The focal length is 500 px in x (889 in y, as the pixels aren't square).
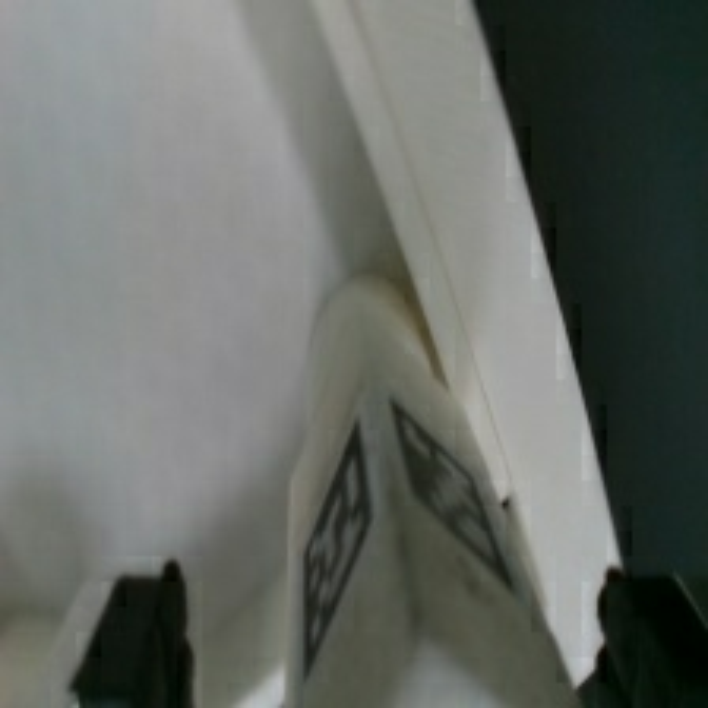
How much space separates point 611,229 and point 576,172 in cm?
1.5

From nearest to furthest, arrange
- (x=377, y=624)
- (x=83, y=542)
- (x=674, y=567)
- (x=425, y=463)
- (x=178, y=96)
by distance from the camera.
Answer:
(x=377, y=624)
(x=425, y=463)
(x=178, y=96)
(x=83, y=542)
(x=674, y=567)

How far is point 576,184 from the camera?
0.142 meters

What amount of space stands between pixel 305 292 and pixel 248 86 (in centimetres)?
3.3

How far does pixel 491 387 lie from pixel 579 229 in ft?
0.155

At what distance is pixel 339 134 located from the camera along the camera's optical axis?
0.130m

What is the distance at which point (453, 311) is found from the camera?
11.5 cm

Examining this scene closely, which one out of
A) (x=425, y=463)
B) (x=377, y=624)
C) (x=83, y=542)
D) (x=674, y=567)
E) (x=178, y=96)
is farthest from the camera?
(x=674, y=567)

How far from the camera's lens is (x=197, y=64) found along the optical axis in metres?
0.123

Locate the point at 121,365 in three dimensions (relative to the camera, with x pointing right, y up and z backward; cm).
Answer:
(-6.5, -0.3, -13.7)

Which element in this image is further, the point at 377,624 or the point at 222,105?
the point at 222,105

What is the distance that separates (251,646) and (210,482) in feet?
0.111

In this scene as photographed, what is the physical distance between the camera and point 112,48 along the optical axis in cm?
12.1

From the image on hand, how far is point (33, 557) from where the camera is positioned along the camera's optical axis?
5.75 inches

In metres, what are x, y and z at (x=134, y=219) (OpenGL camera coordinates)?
(-0.058, 0.019, -0.129)

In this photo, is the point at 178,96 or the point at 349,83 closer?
the point at 349,83

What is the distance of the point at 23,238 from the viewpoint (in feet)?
0.420

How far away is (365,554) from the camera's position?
0.245 feet

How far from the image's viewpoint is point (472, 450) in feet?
0.354

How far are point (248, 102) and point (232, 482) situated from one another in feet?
0.200

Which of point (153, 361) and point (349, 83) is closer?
point (349, 83)

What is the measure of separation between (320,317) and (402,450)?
0.189ft

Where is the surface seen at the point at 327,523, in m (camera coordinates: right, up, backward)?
(-0.006, -0.018, -0.093)
